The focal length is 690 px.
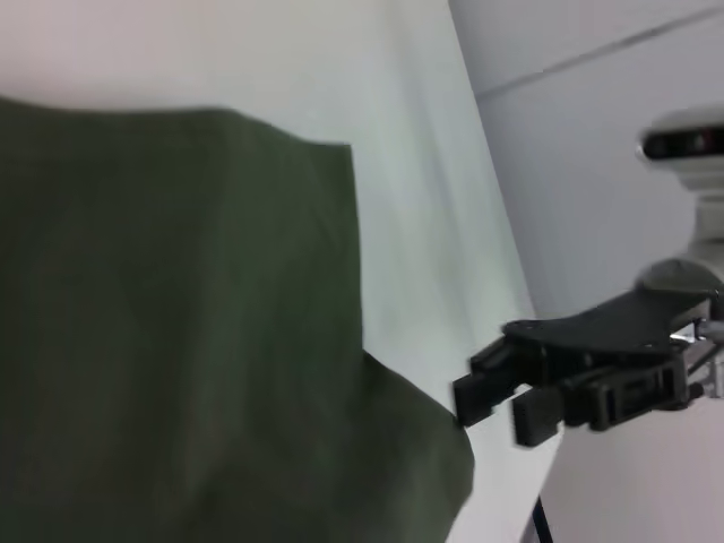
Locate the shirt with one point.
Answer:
[169, 341]

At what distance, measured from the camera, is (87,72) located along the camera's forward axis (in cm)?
24.9

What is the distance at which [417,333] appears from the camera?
45.8 centimetres

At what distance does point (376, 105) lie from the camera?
49.2cm

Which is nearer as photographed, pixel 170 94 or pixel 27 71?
pixel 27 71

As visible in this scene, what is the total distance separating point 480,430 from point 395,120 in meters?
0.241

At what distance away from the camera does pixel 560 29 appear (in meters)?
0.724

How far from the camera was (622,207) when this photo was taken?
73.1 centimetres

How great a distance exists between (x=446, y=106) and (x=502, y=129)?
13.9cm

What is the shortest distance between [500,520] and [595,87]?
1.491ft

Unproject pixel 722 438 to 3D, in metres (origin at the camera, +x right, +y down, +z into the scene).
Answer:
(0.425, 0.188, 0.803)

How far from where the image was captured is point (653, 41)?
2.267 feet

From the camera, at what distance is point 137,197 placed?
0.700 feet

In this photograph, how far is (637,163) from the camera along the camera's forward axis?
0.717 meters

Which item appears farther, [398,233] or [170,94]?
[398,233]

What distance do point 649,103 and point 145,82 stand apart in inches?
22.84

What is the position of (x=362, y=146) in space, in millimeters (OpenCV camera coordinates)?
(6, -85, 453)

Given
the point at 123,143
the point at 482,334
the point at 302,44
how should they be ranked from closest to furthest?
the point at 123,143, the point at 302,44, the point at 482,334
